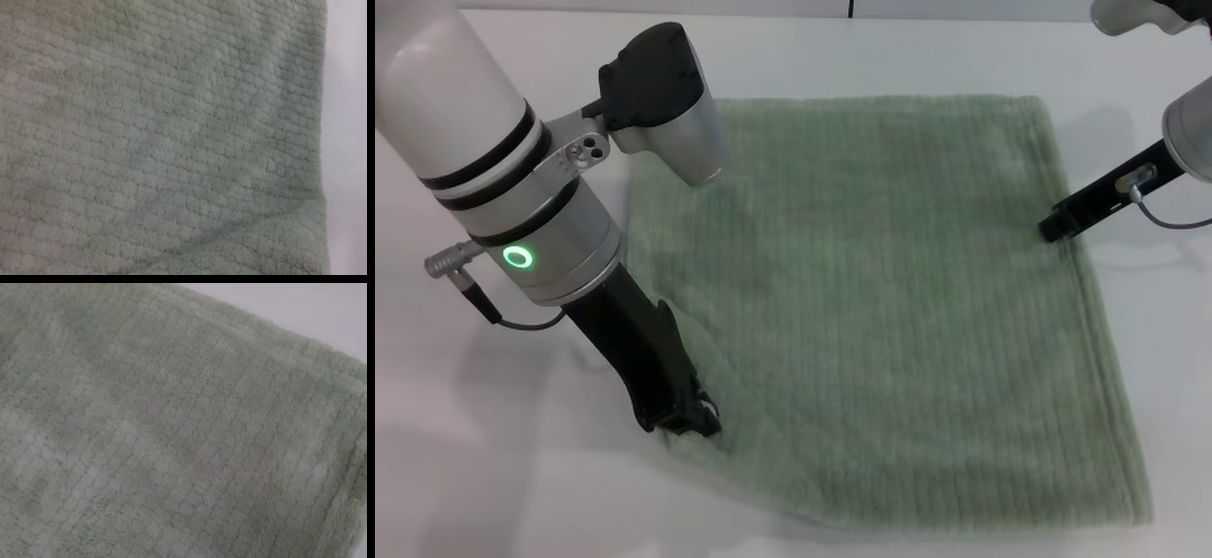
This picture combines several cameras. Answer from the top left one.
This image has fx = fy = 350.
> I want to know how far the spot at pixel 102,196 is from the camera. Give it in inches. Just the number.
8.3
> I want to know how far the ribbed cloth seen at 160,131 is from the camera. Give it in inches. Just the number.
9.3
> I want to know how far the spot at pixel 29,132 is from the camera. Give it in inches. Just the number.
8.2
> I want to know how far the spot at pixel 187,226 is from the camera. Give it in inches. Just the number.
8.8
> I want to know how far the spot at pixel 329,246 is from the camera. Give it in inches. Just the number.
10.3
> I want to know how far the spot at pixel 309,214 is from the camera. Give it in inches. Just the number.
9.8
